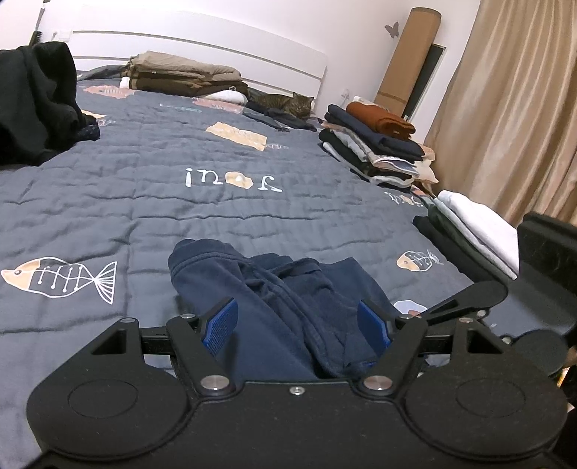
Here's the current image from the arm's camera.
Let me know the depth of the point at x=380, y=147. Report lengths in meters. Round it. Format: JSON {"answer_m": 0.82}
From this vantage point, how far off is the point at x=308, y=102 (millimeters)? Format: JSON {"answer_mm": 1455}
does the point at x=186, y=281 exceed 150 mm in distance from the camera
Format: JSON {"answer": true}
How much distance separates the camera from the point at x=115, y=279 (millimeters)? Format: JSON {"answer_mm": 238}
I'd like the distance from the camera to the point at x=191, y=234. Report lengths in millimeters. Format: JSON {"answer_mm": 347}
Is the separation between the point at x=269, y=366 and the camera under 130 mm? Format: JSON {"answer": false}
